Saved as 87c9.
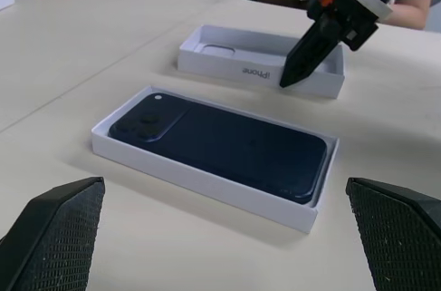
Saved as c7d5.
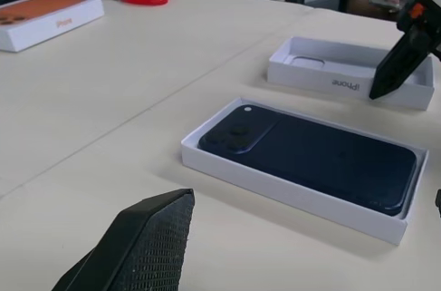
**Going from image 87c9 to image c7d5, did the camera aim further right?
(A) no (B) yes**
(A)

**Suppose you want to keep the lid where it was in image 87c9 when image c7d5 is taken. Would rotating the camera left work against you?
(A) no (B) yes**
(B)

